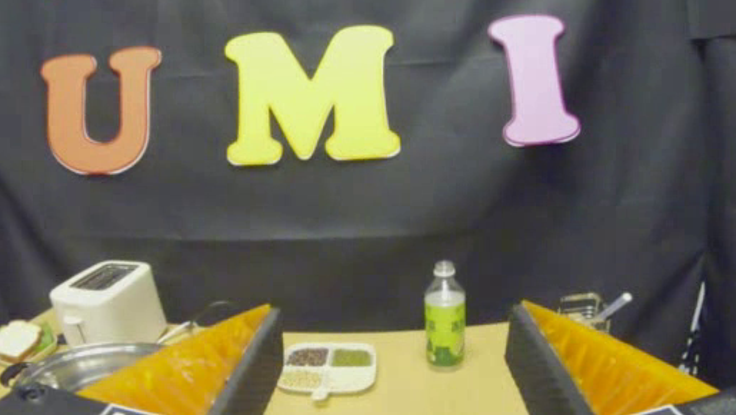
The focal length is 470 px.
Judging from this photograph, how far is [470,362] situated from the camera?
28.81 inches

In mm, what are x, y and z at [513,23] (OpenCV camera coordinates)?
(311, -434, 870)

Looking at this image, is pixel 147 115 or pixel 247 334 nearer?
pixel 247 334

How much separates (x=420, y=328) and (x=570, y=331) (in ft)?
3.006

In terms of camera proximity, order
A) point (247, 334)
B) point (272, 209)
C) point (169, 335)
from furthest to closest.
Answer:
point (272, 209) > point (169, 335) > point (247, 334)

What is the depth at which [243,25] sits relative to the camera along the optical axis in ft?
2.956

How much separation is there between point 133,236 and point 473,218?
753 mm

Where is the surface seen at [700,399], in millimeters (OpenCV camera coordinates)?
(70, 52, 73)

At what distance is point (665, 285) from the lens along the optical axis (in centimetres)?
93.9

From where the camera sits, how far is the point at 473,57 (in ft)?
2.953

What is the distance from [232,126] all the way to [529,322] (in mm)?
906

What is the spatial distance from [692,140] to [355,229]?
80.1 cm

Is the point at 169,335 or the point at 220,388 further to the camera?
the point at 169,335

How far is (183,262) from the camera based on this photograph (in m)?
0.974

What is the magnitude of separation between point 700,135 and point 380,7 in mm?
811

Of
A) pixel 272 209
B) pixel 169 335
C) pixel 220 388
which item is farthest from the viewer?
pixel 272 209

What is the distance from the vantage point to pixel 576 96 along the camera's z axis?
88.9 centimetres

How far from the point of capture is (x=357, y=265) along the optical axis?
0.977 m

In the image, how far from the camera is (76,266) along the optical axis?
95.8 cm

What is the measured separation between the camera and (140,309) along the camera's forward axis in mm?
773

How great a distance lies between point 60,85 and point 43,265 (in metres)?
0.515

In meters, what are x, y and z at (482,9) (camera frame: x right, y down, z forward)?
(0.245, -0.474, 0.880)

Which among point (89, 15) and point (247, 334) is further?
point (89, 15)
